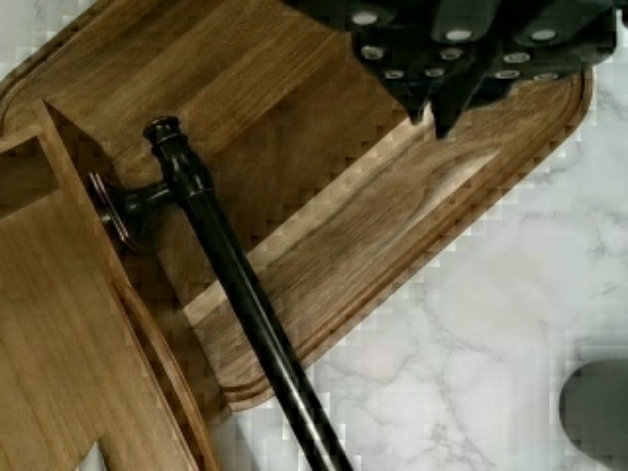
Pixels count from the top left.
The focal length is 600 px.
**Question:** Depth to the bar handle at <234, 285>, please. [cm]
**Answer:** 36.0 centimetres.

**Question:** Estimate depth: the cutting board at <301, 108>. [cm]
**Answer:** 44.9 centimetres.

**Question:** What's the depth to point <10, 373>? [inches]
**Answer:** 16.1 inches.

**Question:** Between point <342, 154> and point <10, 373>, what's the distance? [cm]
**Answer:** 27.4 centimetres.

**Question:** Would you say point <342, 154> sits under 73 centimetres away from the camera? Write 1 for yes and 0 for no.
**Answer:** 1

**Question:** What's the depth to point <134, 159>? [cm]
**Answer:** 44.9 centimetres.

